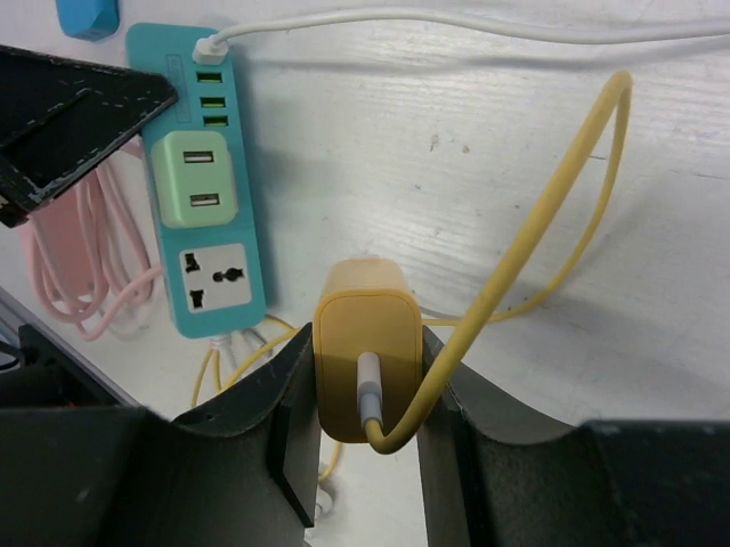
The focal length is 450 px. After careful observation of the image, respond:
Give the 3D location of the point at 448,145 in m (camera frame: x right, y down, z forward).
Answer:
(0.031, -0.057, 0.188)

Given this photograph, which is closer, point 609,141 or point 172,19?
point 609,141

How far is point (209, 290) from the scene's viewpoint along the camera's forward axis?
23.8cm

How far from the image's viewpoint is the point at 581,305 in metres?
0.171

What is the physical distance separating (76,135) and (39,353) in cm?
41.2

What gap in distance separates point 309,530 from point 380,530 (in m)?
0.063

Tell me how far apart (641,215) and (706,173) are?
0.022 m

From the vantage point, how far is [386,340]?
119 mm

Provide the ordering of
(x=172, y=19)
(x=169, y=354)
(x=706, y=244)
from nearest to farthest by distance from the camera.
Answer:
(x=706, y=244), (x=172, y=19), (x=169, y=354)

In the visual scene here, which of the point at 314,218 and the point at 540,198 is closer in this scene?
the point at 540,198

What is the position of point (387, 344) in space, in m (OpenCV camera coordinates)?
(0.003, 0.017, 0.119)

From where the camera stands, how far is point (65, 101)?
0.189 m

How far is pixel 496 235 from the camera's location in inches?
7.25

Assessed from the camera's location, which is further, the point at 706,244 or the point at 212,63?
the point at 212,63

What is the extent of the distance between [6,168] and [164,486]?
7.39 inches

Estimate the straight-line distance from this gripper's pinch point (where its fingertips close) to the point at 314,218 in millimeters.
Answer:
107

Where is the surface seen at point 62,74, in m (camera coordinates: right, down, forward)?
(-0.133, -0.088, 0.189)

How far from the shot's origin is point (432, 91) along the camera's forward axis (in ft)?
0.614

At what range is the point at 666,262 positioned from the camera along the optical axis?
15.2 cm

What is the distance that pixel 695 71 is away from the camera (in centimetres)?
13.7

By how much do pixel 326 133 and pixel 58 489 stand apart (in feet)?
0.694

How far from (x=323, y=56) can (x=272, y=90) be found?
3.9 centimetres

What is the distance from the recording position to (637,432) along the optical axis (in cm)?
3.3

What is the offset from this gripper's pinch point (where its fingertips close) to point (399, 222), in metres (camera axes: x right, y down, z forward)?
(0.013, -0.045, 0.060)

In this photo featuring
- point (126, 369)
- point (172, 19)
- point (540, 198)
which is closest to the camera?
point (540, 198)

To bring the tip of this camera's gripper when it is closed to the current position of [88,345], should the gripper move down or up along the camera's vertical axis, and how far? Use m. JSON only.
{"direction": "down", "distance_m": 0.048}

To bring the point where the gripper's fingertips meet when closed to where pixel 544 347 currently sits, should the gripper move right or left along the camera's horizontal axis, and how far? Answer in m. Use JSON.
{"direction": "right", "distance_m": 0.071}
